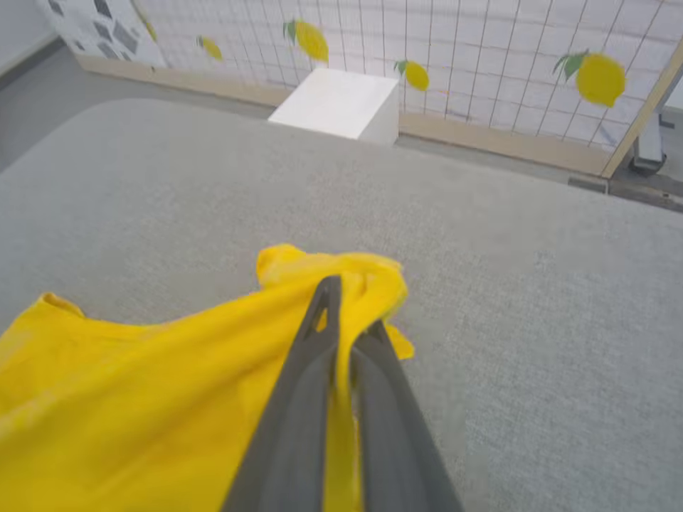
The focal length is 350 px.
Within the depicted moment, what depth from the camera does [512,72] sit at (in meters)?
0.671

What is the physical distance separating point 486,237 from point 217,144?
0.285 meters

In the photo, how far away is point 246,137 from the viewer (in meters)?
0.374

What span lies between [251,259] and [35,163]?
35.6 centimetres

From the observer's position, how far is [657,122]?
707 mm

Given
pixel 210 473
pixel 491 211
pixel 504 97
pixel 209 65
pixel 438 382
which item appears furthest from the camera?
pixel 209 65

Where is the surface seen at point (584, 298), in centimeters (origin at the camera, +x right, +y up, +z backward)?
(15.4, -2.7, -22.5)

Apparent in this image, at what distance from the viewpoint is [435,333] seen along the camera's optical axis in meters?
0.219

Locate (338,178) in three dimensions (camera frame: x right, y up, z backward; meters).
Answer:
(-0.002, 0.070, -0.315)

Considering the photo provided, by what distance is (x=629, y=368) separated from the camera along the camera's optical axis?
198 mm

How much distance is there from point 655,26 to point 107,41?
4.874ft

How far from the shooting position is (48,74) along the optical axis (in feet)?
4.789

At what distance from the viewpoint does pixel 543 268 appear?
241 millimetres

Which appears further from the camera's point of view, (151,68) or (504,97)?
(151,68)

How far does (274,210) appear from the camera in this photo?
0.968 feet

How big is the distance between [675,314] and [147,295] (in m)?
0.352

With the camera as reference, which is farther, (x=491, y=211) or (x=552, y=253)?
(x=491, y=211)

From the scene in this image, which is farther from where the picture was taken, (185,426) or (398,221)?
(398,221)

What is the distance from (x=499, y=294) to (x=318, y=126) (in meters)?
0.582

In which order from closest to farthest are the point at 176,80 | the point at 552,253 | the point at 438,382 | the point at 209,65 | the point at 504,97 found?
the point at 438,382
the point at 552,253
the point at 504,97
the point at 209,65
the point at 176,80

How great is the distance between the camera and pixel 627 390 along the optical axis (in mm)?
191

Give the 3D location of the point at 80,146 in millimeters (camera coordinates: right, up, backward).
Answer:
(-314, 132, -405)

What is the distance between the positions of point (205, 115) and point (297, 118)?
1.184 feet
